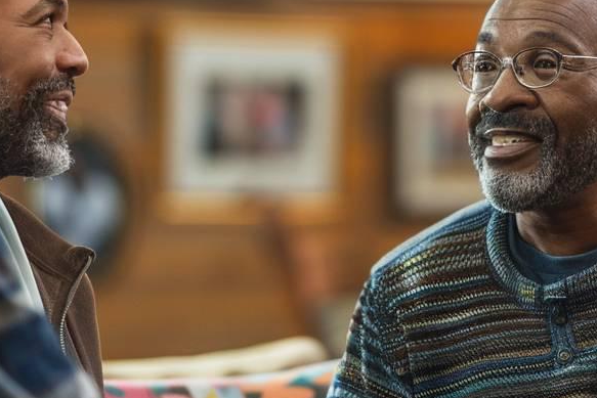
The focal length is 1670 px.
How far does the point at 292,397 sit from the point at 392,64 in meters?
3.41

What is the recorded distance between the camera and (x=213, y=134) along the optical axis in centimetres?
664

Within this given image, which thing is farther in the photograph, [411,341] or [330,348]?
[330,348]

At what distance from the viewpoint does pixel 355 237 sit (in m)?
6.74

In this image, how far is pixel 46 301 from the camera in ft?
10.2

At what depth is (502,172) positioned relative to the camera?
9.64 feet

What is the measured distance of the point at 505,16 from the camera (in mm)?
3013

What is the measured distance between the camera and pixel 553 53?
297 centimetres

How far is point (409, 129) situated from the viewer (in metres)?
6.77

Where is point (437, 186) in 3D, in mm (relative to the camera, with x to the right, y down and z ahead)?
(568, -50, 6805)

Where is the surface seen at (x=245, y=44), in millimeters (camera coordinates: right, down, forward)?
(-211, -613, 6624)

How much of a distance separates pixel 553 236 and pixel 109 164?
3.71 m

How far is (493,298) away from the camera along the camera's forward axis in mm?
2892

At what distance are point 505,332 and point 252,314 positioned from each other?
3.89m

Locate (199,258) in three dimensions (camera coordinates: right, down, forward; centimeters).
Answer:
(-39, 23, 662)

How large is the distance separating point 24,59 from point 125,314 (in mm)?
3456

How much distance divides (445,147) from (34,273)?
12.6 feet

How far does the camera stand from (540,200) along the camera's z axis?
2901 millimetres

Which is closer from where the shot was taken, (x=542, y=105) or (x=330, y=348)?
(x=542, y=105)

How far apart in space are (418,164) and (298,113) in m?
0.54

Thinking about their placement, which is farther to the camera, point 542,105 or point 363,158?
point 363,158
